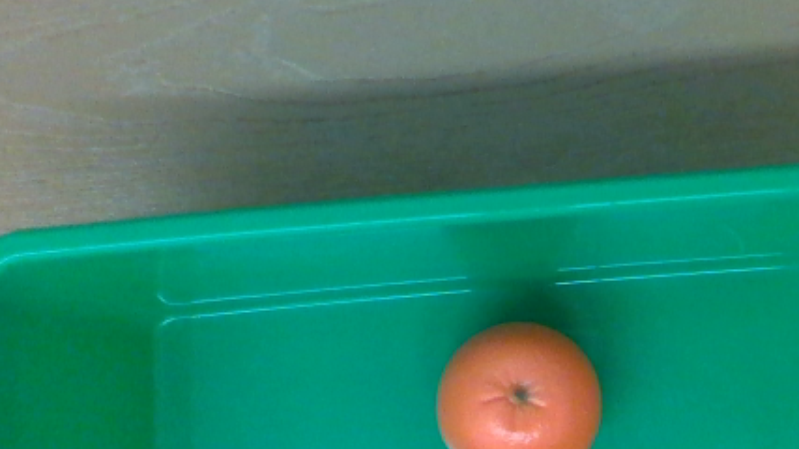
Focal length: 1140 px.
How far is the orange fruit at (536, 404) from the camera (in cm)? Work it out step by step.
Real size ~ 6.8 cm
Edges: (438, 404), (599, 404)
Size in the image = 599 - 438 = 161 px
Distance = focal length * real size / size in the image = 1140 * 6.8 / 161 = 48.1 cm
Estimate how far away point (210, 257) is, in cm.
45.0
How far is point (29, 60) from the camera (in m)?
0.568
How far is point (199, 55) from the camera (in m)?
0.567
